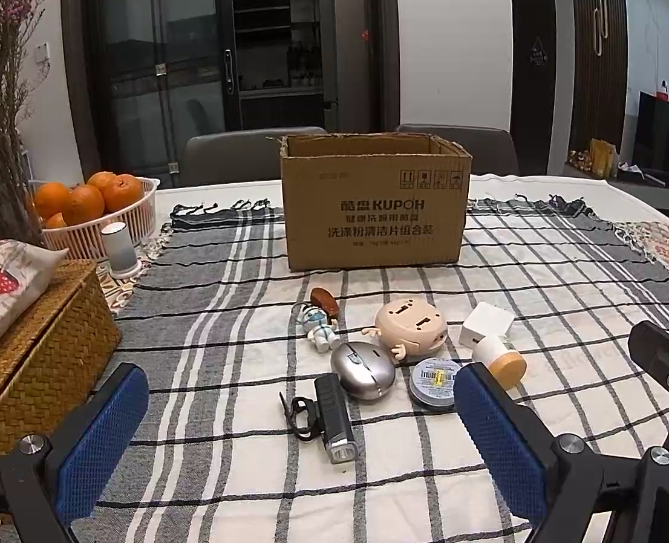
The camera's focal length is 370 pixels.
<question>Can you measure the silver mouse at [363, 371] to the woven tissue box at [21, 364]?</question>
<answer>272 millimetres.</answer>
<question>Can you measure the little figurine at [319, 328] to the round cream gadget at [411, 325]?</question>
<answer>90 millimetres.</answer>
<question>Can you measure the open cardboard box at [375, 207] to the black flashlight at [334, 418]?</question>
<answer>265 millimetres.</answer>
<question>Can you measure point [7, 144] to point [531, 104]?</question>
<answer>3719 millimetres.</answer>
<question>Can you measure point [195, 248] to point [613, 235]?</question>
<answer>760 millimetres.</answer>
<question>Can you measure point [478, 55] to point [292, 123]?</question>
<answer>2240 millimetres.</answer>
